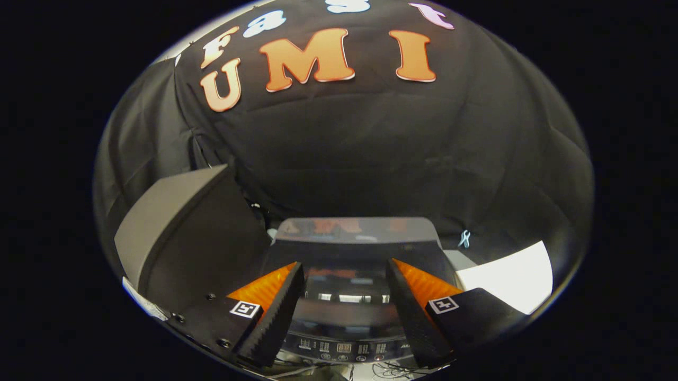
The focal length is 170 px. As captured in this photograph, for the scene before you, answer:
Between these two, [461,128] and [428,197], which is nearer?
[461,128]

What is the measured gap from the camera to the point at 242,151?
30.54 inches

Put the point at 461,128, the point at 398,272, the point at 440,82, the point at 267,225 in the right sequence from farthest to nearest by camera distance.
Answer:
the point at 267,225 → the point at 461,128 → the point at 440,82 → the point at 398,272

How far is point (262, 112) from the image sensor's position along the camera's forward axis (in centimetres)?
61.6

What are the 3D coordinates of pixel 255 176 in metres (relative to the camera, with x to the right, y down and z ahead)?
(-0.510, -0.114, 0.891)

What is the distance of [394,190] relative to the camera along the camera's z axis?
0.813 m

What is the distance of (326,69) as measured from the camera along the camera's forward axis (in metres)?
0.477

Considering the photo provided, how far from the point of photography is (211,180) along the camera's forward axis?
23.1cm

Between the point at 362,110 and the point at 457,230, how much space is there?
1028mm

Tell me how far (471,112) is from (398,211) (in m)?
0.713

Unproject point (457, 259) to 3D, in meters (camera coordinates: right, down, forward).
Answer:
(0.844, 0.558, 0.964)

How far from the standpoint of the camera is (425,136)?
0.626 m

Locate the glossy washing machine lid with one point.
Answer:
(358, 230)

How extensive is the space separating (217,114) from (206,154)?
318 mm

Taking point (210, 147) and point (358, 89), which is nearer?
point (358, 89)

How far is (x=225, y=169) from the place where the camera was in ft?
0.879

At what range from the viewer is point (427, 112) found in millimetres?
558

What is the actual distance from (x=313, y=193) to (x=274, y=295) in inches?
32.13
